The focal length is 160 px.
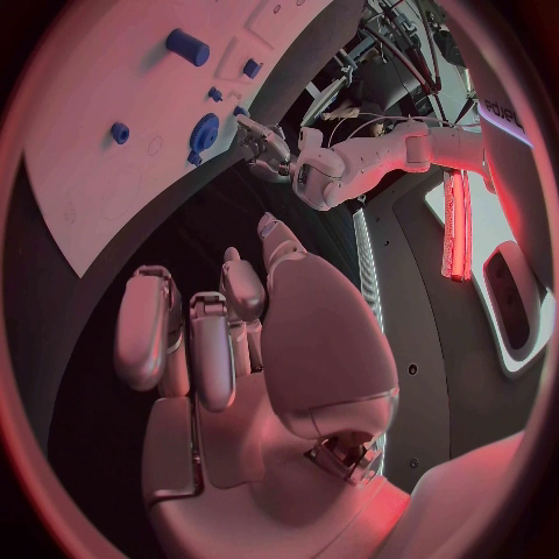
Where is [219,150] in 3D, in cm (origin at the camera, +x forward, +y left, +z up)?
(31.8, 13.5, 24.9)

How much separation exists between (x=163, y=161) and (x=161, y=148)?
2.4cm

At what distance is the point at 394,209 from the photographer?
191.5 cm

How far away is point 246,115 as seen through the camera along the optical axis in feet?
0.80

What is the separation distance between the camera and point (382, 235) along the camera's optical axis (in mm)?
1909

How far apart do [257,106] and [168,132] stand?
0.28 m

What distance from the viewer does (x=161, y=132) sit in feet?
0.42

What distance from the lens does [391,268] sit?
1.55m

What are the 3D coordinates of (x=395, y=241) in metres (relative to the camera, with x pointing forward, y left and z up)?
(1.668, -1.555, 0.391)

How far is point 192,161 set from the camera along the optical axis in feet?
0.74

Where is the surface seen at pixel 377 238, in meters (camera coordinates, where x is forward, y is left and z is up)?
(1.964, -1.482, 0.476)

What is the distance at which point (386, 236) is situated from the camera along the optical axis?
72.58 inches

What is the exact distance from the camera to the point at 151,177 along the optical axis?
168 millimetres

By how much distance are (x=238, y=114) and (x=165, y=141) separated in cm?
16.4

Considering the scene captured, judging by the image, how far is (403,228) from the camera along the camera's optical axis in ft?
5.33
